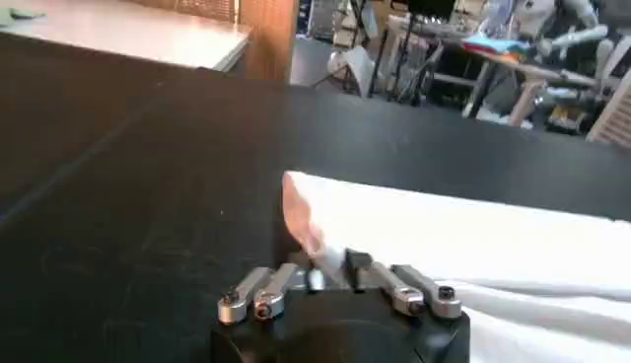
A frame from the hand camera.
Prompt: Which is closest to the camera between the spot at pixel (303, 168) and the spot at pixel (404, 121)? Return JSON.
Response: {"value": "spot at pixel (303, 168)"}

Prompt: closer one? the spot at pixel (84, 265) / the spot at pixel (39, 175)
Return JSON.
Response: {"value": "spot at pixel (84, 265)"}

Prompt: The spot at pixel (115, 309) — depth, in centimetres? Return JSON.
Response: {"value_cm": 17.9}

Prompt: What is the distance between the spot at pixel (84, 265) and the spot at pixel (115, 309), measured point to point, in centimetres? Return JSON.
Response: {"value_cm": 4.1}

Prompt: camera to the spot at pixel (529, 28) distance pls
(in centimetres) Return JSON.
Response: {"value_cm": 271.0}

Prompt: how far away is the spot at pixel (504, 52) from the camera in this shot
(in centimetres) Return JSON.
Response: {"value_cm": 174.5}

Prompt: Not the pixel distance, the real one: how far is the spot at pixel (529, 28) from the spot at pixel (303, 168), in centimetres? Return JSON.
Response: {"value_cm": 325.0}

